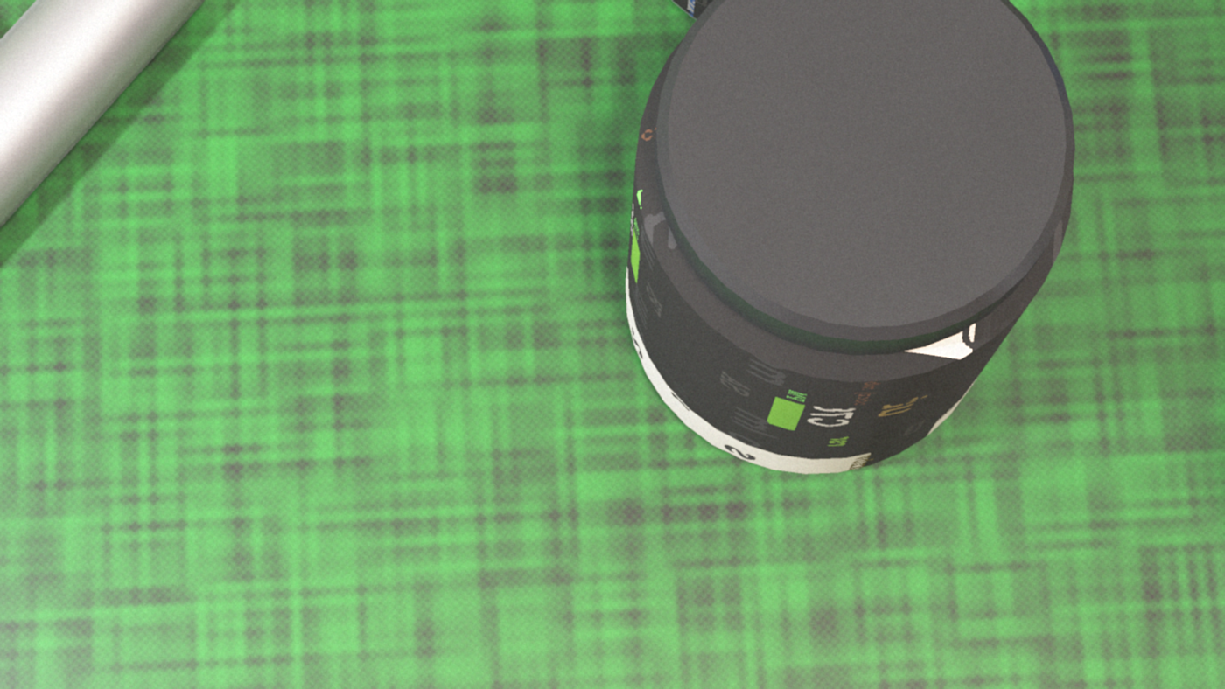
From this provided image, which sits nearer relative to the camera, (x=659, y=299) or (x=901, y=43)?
(x=901, y=43)

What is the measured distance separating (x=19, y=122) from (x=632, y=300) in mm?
137

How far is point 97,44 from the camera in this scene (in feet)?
1.770

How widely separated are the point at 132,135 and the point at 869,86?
19.3cm

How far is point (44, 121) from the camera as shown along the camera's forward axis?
0.537 meters

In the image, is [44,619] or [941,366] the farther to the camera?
[44,619]

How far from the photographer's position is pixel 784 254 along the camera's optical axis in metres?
0.436

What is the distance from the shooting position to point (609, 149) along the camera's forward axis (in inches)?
22.10

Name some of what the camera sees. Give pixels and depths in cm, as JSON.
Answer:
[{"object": "jar", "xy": [842, 219], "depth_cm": 43.8}]

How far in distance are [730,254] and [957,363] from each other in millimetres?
51

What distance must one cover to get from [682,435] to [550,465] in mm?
29

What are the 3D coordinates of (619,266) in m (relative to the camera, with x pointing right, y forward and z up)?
(0.001, 0.555, 0.017)

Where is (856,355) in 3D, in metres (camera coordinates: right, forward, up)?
(0.043, 0.445, -0.002)

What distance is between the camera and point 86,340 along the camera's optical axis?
1.802 ft

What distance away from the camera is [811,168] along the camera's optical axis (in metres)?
0.440

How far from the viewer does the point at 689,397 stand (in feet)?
1.691

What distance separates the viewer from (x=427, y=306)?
552 mm

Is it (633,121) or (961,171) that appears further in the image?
(633,121)
